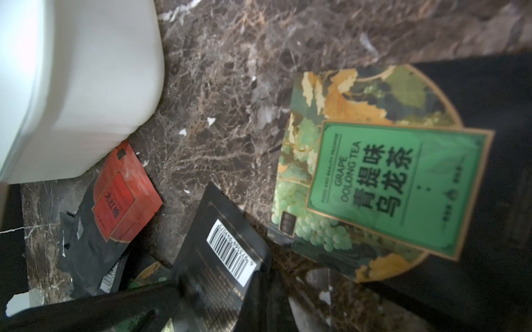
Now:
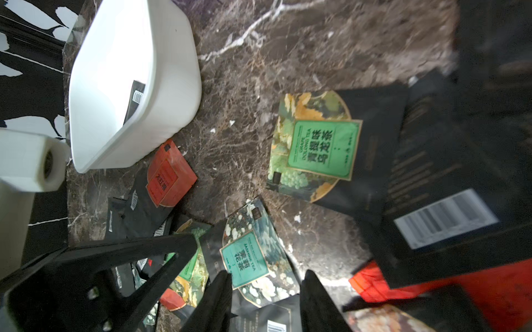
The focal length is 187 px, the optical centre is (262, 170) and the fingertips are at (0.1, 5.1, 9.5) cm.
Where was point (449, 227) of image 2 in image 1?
out of view
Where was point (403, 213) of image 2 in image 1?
out of view
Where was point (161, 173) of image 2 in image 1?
[113, 191]
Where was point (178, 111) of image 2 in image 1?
[125, 102]
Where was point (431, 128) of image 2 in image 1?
out of view
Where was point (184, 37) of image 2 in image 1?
out of view
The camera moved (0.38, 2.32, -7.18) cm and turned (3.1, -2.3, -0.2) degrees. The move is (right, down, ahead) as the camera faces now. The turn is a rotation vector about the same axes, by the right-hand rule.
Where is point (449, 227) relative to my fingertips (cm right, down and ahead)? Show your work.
In image 1: out of view, so can't triangulate
Depth by eye ≈ 9.6 cm
Right of the camera = (x - centre x) · depth / focal length = (449 - 262) · 9.6 / 187 = 9.6 cm
Down from the camera = (y - centre y) · depth / focal length = (227 - 170) · 9.6 / 187 = 2.9 cm
From the fingertips = (right, down, depth) - fingertips = (9.6, 2.9, 9.6) - (0.1, 5.1, 9.5) = (9.5, -2.2, 0.1) cm
Is that point where the fingertips would close? no
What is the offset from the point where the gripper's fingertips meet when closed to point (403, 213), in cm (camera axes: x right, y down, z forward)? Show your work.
In image 1: out of view, so can't triangulate
Depth by eye ≈ 10.9 cm
Right of the camera = (x - centre x) · depth / focal length = (403 - 262) · 10.9 / 187 = 8.2 cm
Down from the camera = (y - centre y) · depth / focal length = (213 - 170) · 10.9 / 187 = 2.5 cm
From the fingertips = (right, down, depth) - fingertips = (8.2, 2.5, 10.9) - (0.1, 5.1, 9.5) = (8.1, -2.6, 1.4) cm
Is that point where the fingertips would close? no
